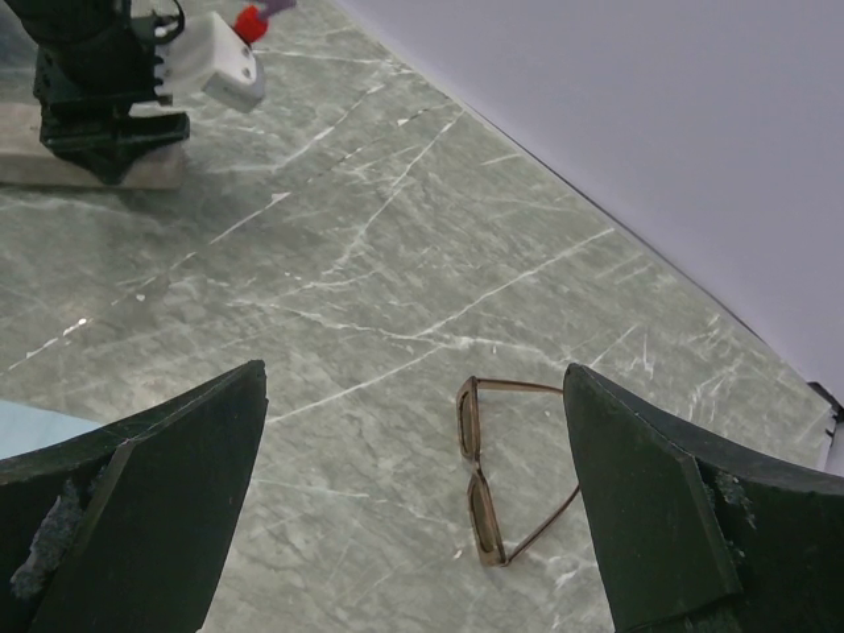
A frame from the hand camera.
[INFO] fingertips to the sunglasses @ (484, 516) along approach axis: 5.5 centimeters
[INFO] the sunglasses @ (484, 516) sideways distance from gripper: 4.6 centimeters to the right
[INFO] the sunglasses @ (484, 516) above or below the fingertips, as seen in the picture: below
